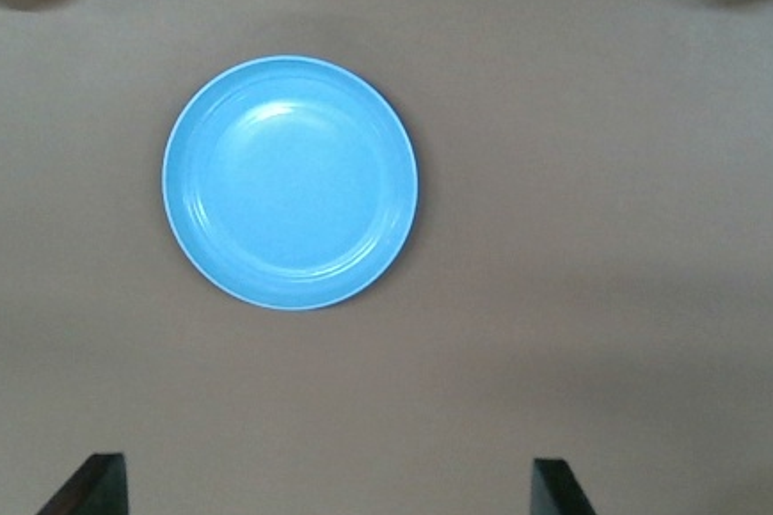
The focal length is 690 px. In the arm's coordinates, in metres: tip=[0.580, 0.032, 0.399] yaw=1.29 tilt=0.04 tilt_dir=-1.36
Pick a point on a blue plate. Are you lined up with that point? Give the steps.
Blue plate: at (288, 158)
Where the gripper would land: (381, 233)
Error right in the picture ~ -0.074 m
Error up in the picture ~ 0.060 m
Picture right, in the arm's axes = (cos(yaw), sin(yaw)) = (cos(1.29), sin(1.29)) = (0.277, 0.961)
Picture up, in the arm's axes = (-sin(yaw), cos(yaw)) = (-0.961, 0.277)
Move = error right * picture right + error up * picture up = -0.074 * (0.277, 0.961) + 0.060 * (-0.961, 0.277) = (-0.078, -0.054) m
New position = tip + move = (0.580, 0.032) + (-0.078, -0.054) = (0.502, -0.022) m
Distance to move = sqrt((-0.078)**2 + (-0.054)**2) = 0.095 m
Lined up (within 0.02 m)? 0.095 >= 0.02, so no
